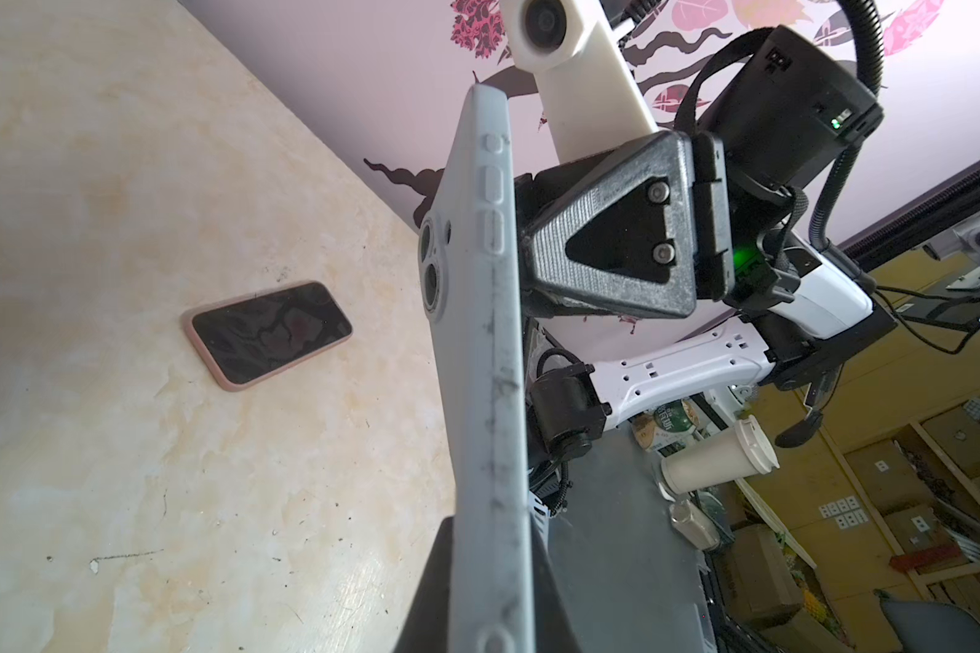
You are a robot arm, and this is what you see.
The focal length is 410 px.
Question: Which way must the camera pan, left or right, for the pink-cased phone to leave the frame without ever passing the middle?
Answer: right

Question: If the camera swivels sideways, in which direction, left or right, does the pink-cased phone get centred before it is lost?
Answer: left

